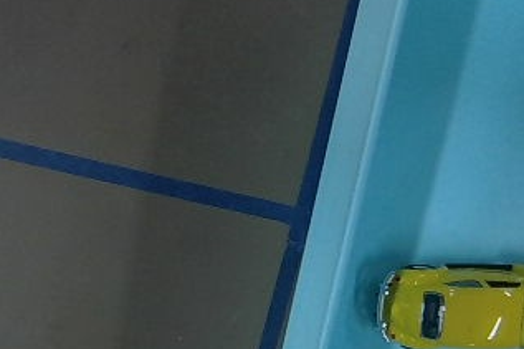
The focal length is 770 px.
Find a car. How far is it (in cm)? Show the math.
Location: (457, 305)
Opposite edges: (475, 265), (475, 348)
Apparent size = 348 - 265 = 83 px
Actual size ≈ 4.5 cm
Distance from the camera = focal length · actual size / apparent size = 770 · 4.5 / 83 = 41.7 cm
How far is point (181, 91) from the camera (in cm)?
41.3
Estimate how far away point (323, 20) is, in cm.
40.9
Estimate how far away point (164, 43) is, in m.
0.407
